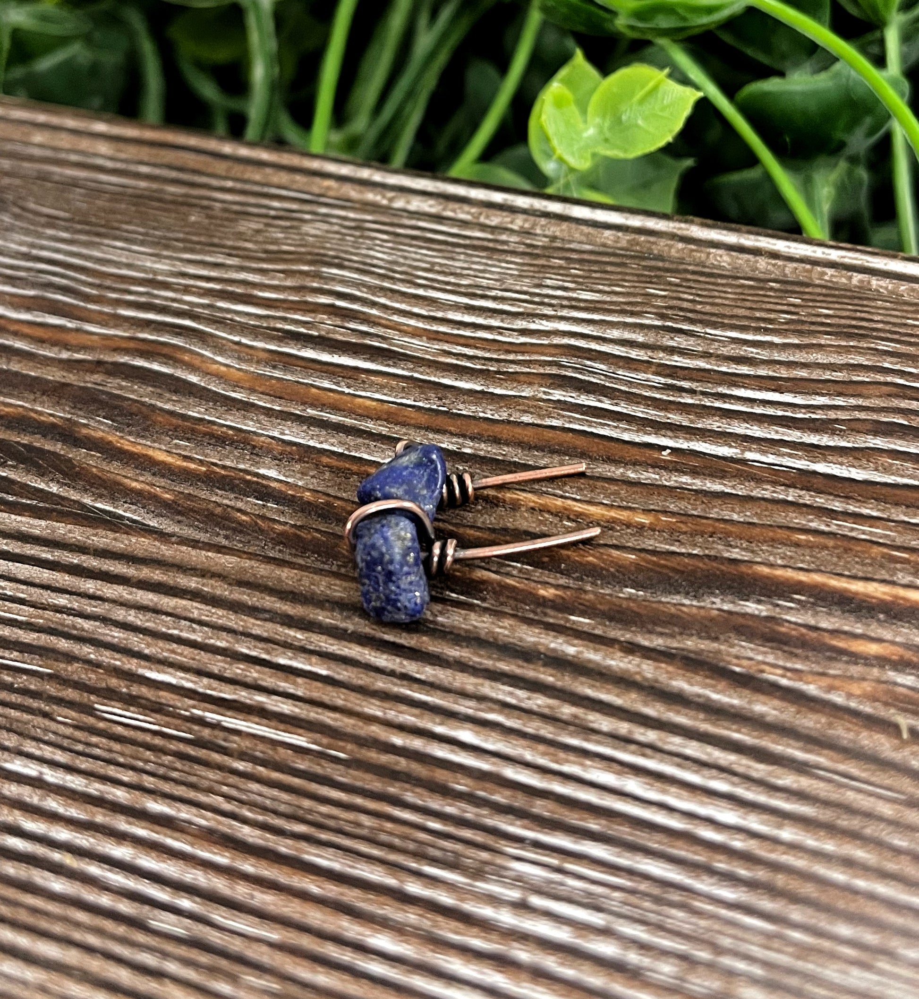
Query: What is the distance between the camera and the earring @ (414, 512)? Use centimetres. Number only.
Result: 12
Query: i need the depth for the green plant stem @ (900, 149)
Use centimetres. Number only.
Result: 15
Query: Between the spot at pixel (655, 127) and the spot at pixel (813, 576), what's closest to the camera?
Result: spot at pixel (813, 576)
Query: How far is the spot at pixel (756, 354) from where the picture was taken? Use centimetres. Number only.
Result: 13
Query: Measure the straight-line distance from the green plant stem @ (900, 149) to the earring @ (414, 512). Use centimetres. Number only.
Result: 7
